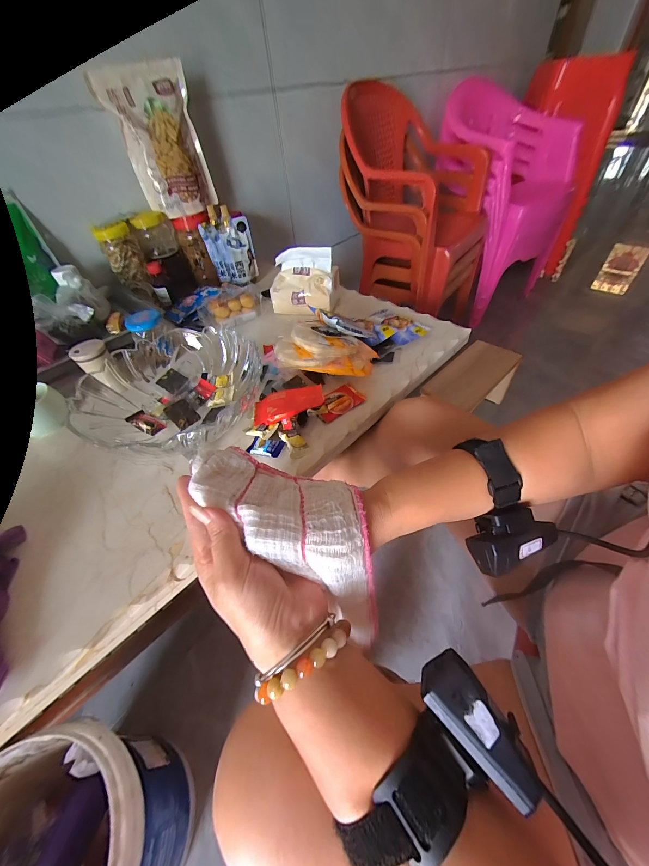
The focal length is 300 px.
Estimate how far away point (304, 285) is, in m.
0.609
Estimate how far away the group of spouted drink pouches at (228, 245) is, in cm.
74.3
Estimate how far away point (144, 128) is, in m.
0.619
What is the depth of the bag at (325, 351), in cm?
47.4
